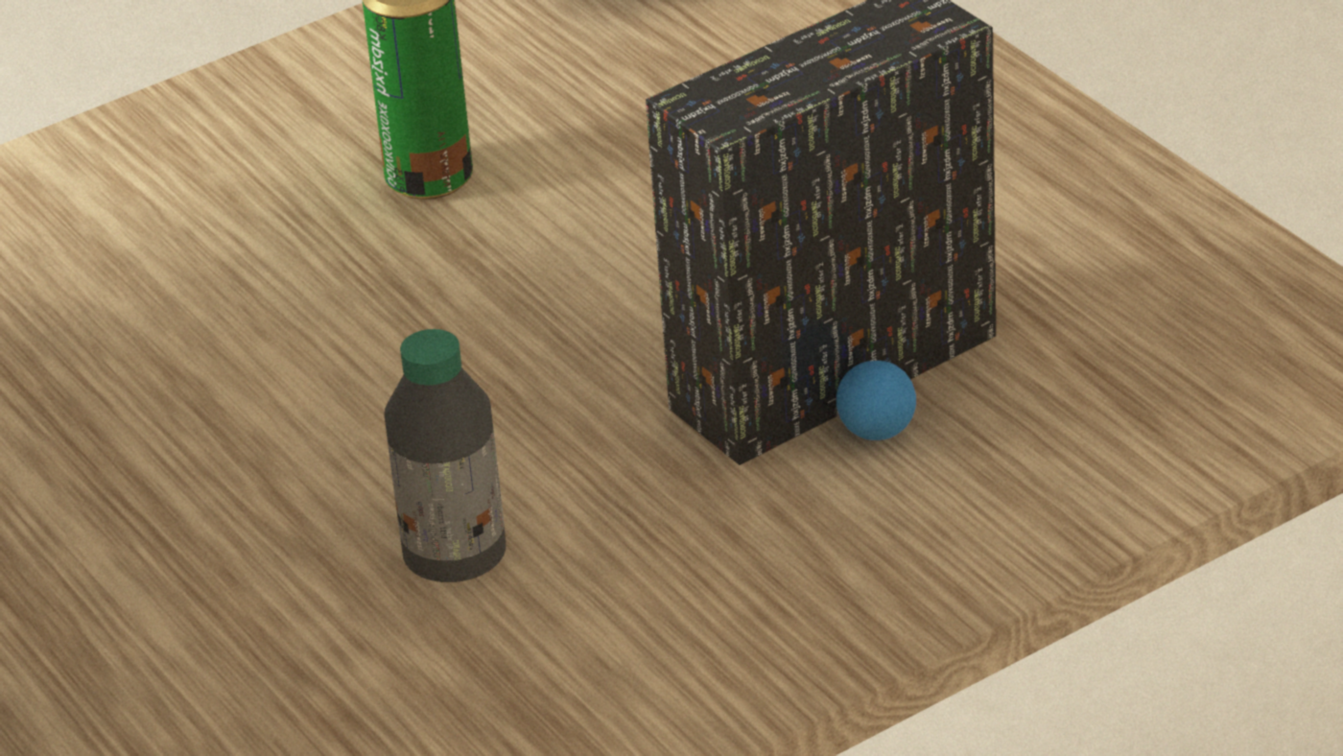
1. How far into the scene is point column 204, row 322, counting from the camera?
about 7.2 ft
2. Tell me how far into the scene point column 316, row 720 sits, measured from the camera.
about 6.3 ft
3. How far does the camera sit from the box seen at column 823, row 216?
about 6.6 ft
4. So how far is the bottle seen at column 443, row 463 from the ball seen at column 876, row 400?
about 0.8 ft
5. Which object lies further away from the lens, point column 1230, row 55 or the ball seen at column 876, row 400?
point column 1230, row 55
6. please estimate depth for the bottle seen at column 443, row 463
about 6.4 ft
